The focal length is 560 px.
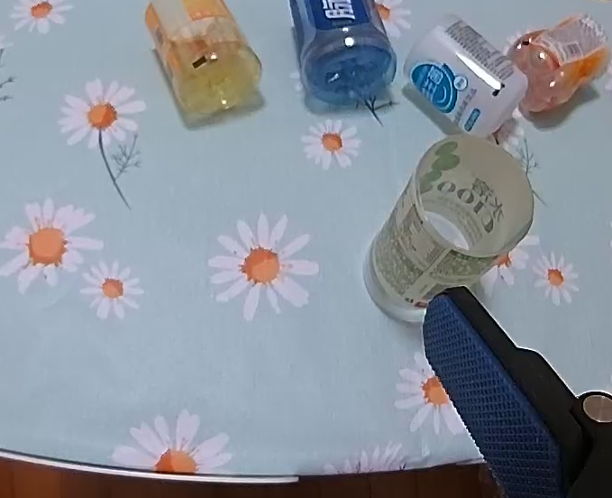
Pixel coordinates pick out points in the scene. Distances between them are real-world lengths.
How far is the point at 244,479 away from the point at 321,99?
25.3cm

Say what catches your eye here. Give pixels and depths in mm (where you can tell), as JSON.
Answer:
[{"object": "green-labelled translucent cup", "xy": [452, 229]}, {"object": "yellow cup", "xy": [201, 53], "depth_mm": 323}, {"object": "blue cup", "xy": [340, 36], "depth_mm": 339}, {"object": "white cup", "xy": [462, 78], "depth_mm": 351}, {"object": "orange cup", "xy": [557, 58], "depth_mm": 362}, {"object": "small table", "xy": [105, 464], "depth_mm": 274}]

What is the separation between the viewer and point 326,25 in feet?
1.129

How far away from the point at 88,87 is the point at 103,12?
8.1cm

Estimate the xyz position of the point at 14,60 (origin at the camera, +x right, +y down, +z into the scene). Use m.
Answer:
(-0.224, -0.141, 0.368)

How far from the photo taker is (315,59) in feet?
1.137

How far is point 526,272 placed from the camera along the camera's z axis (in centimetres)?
35.6

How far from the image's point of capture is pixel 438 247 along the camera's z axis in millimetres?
247

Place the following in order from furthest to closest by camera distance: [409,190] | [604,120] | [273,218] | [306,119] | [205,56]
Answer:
1. [604,120]
2. [306,119]
3. [273,218]
4. [205,56]
5. [409,190]

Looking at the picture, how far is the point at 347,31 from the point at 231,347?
0.687ft

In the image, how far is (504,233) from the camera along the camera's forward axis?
25.8 centimetres

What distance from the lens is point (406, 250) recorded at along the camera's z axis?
26.9 centimetres

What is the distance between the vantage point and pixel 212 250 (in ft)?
1.099

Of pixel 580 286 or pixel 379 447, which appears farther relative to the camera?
pixel 580 286

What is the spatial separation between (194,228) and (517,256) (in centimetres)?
21.6

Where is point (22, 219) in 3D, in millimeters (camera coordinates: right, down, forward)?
(-179, -14, 322)

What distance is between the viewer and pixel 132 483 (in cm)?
94.0
